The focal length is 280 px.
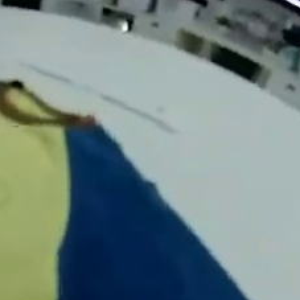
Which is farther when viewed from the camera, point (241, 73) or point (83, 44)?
point (241, 73)

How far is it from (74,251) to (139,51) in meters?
0.64

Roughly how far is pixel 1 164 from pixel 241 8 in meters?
6.90

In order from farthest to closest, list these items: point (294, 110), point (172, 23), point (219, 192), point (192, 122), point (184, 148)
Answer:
point (172, 23) → point (294, 110) → point (192, 122) → point (184, 148) → point (219, 192)

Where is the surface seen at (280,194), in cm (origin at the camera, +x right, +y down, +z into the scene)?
(16.6, 4.7, 31.6)

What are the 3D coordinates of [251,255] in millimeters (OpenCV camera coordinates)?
(90, 83, 212)

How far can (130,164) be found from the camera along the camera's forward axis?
25.4cm

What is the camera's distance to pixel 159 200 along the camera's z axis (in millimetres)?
228

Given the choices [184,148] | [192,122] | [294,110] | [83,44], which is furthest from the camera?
[294,110]

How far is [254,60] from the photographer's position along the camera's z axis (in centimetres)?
217.2

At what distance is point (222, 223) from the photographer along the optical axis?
0.763 ft

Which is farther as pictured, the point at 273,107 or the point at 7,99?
the point at 273,107

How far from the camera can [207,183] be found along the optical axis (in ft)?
0.91

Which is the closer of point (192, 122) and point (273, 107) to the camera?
point (192, 122)

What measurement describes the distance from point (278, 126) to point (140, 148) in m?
0.40

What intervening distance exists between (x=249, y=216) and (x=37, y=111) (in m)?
0.24

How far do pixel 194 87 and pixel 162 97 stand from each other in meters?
0.14

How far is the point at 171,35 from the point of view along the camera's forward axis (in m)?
2.17

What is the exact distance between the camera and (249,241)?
0.744 feet

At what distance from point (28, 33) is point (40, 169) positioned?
591mm

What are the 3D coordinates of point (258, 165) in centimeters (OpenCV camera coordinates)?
(14.9, 1.6, 35.8)

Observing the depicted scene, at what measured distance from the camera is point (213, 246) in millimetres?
206

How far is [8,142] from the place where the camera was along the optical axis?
0.23m
